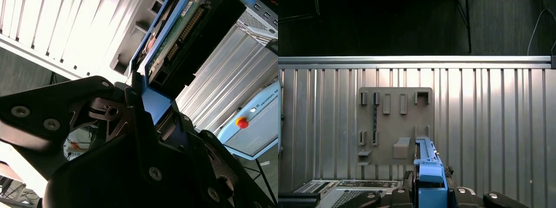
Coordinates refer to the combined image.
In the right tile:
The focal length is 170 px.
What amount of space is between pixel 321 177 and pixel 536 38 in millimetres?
1613

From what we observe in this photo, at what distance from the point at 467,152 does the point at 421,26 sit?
44.06 inches

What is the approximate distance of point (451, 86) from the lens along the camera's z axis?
49.0cm

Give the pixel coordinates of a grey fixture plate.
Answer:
(395, 125)

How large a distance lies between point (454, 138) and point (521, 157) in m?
0.20

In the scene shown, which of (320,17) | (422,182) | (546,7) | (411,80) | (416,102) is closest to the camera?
(422,182)

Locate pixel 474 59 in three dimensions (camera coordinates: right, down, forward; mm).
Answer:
(164, -132, 488)

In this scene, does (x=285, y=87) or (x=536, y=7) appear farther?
(x=536, y=7)

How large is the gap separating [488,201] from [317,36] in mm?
1594

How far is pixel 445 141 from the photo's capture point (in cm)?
48.5

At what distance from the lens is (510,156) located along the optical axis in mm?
481

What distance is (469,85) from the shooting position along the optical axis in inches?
19.27

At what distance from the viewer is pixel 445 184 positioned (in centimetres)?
12.4

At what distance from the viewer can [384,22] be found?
4.333 feet

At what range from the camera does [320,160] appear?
0.49 metres

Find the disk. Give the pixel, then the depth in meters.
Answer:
(427, 162), 0.142 meters

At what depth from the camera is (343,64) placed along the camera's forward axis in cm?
49.1

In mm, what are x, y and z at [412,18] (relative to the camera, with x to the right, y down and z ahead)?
(-35, -673, 1316)

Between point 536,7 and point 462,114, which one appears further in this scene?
point 536,7
